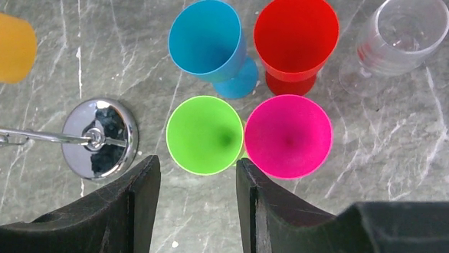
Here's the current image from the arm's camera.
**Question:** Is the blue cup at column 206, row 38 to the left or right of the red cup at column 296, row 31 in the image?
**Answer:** left

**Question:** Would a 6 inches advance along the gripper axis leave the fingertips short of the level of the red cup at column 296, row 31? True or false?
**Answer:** true

